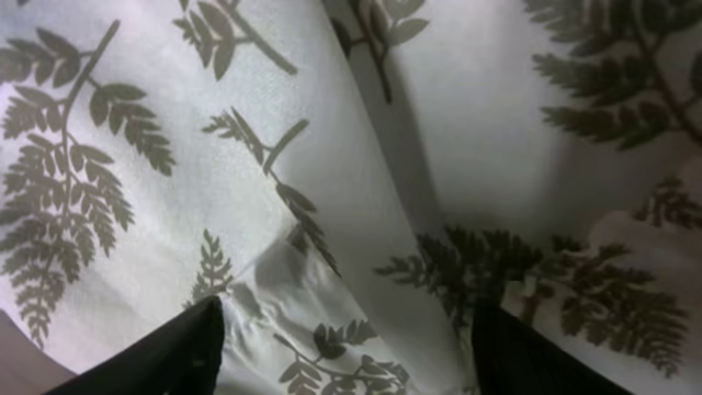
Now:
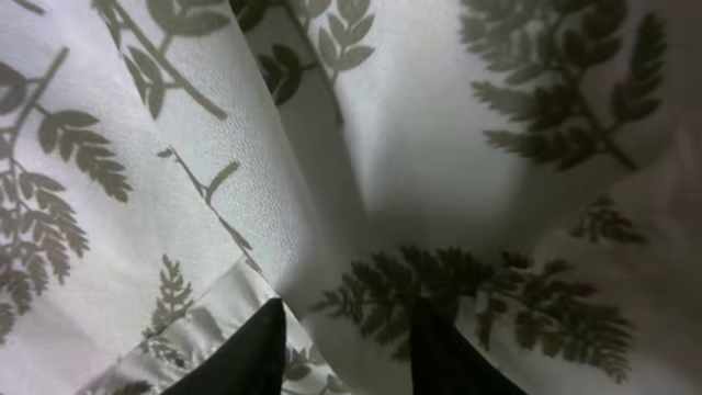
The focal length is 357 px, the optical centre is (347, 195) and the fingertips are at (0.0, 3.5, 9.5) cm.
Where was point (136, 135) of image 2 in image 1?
[181, 110]
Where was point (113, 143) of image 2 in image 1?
[159, 117]
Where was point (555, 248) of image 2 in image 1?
[613, 231]
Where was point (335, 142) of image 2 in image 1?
[385, 119]
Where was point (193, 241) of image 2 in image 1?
[234, 218]
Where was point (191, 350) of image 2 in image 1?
[230, 325]
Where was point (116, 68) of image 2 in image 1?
[167, 39]
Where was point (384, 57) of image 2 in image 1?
[439, 30]
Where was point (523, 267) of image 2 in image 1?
[576, 250]
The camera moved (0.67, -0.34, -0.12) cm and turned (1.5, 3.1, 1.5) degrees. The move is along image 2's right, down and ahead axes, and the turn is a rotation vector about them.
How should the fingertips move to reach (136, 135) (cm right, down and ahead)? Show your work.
In image 1: (181, 110)
Lens distortion: small
With the camera's turn undone = (181, 110) rotated by (-1.5, -3.1, -1.5) degrees = (156, 122)
Shift in x = 156 - 136 = 20 px
Pixels from centre = 156 - 347 = -191 px
Depth = (focal length * move right - pixels from centre * move ahead) / shift = (357 * 0.67 - (-191) * (-0.12)) / 20 = (239.19 - 22.92) / 20 = 216.27 / 20 = 10.8 cm
Right of the camera = (x - centre x) * depth / focal length = (136 - 347) * 10.8 / 357 = -6.4 cm
Down from the camera = (y - centre y) * depth / focal length = (135 - 195) * 10.8 / 357 = -1.8 cm
From the fingertips = (right, down, depth) - fingertips = (-6.4, -1.8, 10.8) - (0.0, 3.5, 9.5) = (-6.4, -5.3, 1.3) cm
Would the fingertips close on that exact spot? no
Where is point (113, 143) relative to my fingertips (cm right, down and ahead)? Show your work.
In image 1: (159, 117)
Lens distortion: small
With the camera's turn undone = (159, 117) rotated by (-1.5, -3.1, -1.5) degrees = (133, 130)
Shift in x = 133 - 113 = 20 px
Pixels from centre = 133 - 347 = -214 px
Depth = (focal length * move right - pixels from centre * move ahead) / shift = (357 * 0.67 - (-214) * (-0.12)) / 20 = (239.19 - 25.68) / 20 = 213.51 / 20 = 10.7 cm
Right of the camera = (x - centre x) * depth / focal length = (113 - 347) * 10.7 / 357 = -7.0 cm
Down from the camera = (y - centre y) * depth / focal length = (143 - 195) * 10.7 / 357 = -1.6 cm
From the fingertips = (right, down, depth) - fingertips = (-7.0, -1.6, 10.7) - (0.0, 3.5, 9.5) = (-7.0, -5.1, 1.2) cm
Would the fingertips close on that exact spot? no
